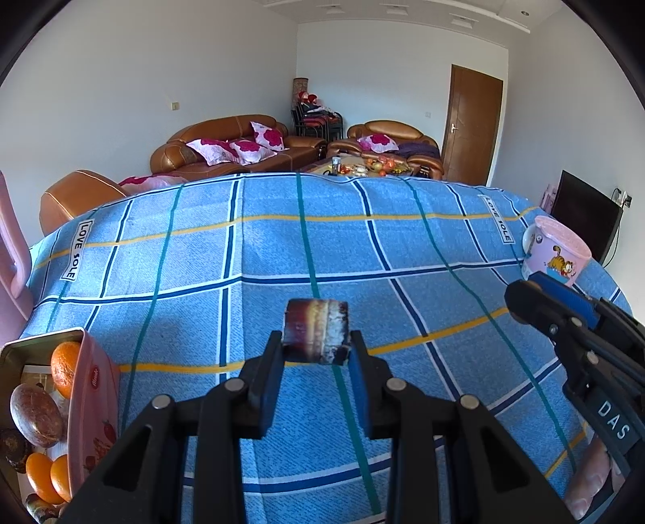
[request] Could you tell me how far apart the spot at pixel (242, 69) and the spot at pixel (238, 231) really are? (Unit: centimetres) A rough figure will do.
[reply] 341 centimetres.
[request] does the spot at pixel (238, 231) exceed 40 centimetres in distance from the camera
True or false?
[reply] False.
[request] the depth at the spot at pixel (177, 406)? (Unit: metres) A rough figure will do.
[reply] 0.07 metres.
